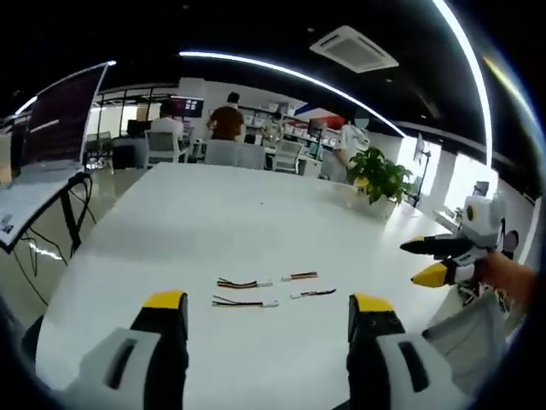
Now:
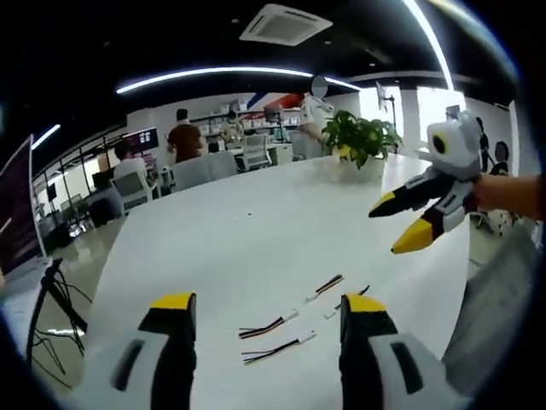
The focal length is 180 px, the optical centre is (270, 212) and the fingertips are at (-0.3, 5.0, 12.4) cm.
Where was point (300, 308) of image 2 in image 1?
[275, 282]
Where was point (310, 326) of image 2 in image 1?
[276, 297]
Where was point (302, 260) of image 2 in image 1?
[290, 251]
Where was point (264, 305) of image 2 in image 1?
[245, 269]
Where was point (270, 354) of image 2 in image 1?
[235, 304]
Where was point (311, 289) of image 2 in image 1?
[288, 273]
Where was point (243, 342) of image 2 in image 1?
[218, 288]
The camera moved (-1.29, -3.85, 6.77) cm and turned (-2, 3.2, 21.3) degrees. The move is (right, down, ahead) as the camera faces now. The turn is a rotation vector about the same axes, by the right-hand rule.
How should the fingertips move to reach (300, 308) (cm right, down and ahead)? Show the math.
In image 1: (275, 282)
Lens distortion: too large to triangulate
Estimated depth ≈ 24.3 cm
Right of the camera ≈ 4.5 cm
Down from the camera ≈ 14.5 cm
Offset = (right, down, depth) − fingertips = (4.5, 14.5, 24.3) − (-0.3, 5.0, 12.4) = (4.8, 9.5, 11.9) cm
Is that point where the fingertips would close? no
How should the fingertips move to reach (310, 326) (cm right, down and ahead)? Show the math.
In image 1: (276, 297)
Lens distortion: too large to triangulate
Estimated depth ≈ 21.1 cm
Right of the camera ≈ 5.6 cm
Down from the camera ≈ 15.9 cm
Offset = (right, down, depth) − fingertips = (5.6, 15.9, 21.1) − (-0.3, 5.0, 12.4) = (5.9, 10.9, 8.7) cm
Is that point where the fingertips would close? no
